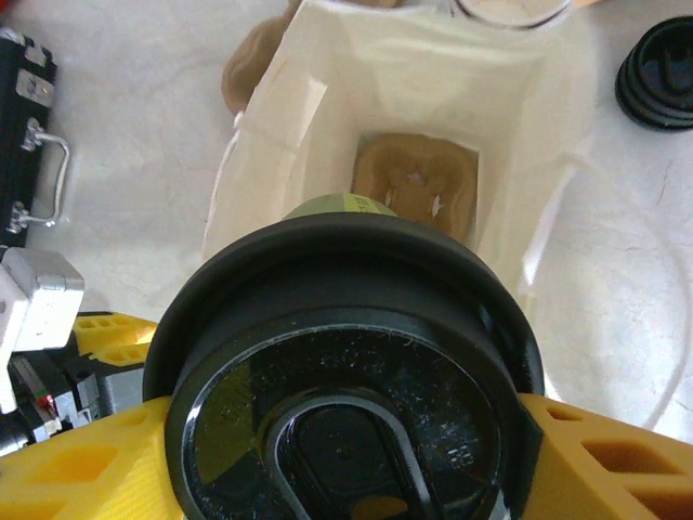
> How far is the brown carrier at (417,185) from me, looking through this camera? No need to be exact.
40 centimetres.
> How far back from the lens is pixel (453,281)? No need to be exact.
9 centimetres.
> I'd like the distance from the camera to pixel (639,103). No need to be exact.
36 centimetres.
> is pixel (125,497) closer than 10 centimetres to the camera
Yes.
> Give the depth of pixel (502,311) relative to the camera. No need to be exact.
9 centimetres.
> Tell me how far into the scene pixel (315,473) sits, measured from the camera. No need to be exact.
8 centimetres.
